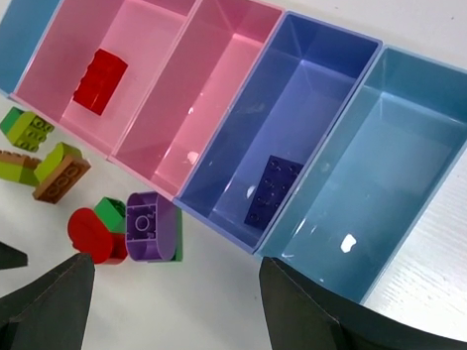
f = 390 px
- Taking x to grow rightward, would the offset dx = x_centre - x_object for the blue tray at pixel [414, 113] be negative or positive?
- Negative.
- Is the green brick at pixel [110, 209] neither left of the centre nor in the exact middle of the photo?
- No.
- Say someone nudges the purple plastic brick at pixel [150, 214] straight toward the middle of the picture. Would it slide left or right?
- Right.
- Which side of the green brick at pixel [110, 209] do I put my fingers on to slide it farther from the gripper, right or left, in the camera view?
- Right.
